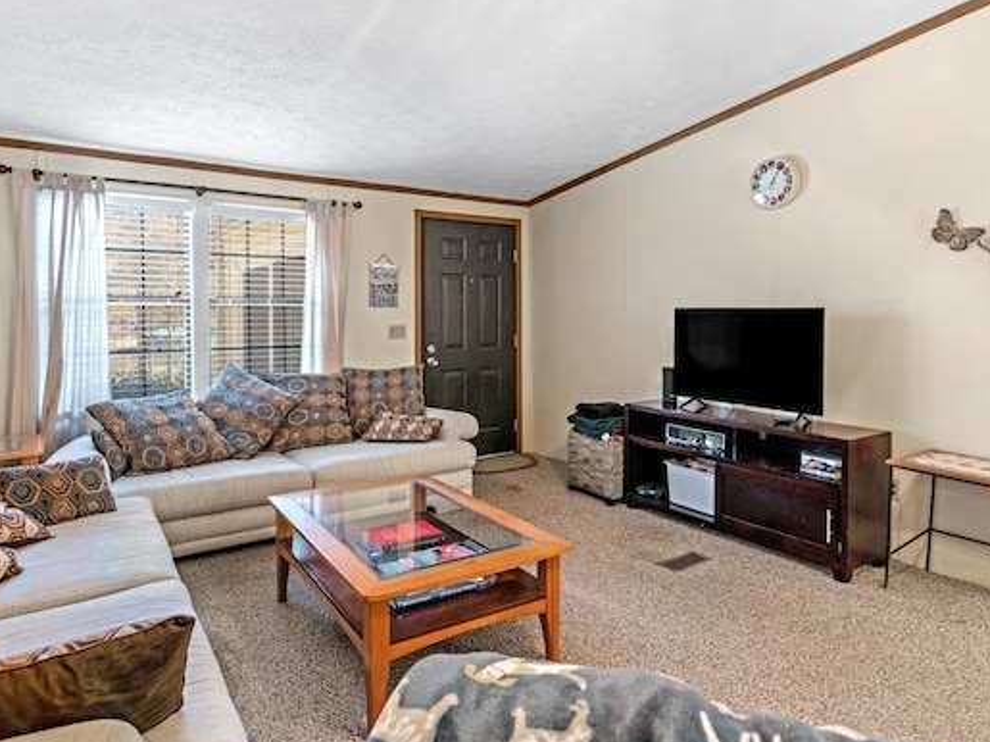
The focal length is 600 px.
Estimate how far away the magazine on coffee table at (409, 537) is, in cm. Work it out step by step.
Edges: (365, 542), (442, 529)
True size: about 32.4 cm
Size in pixels = sqrt((442 - 365)^2 + (542 - 529)^2) = 78 px
Depth = focal length * true size / size in pixels = 600 * 32.4 / 78 = 249.2 cm
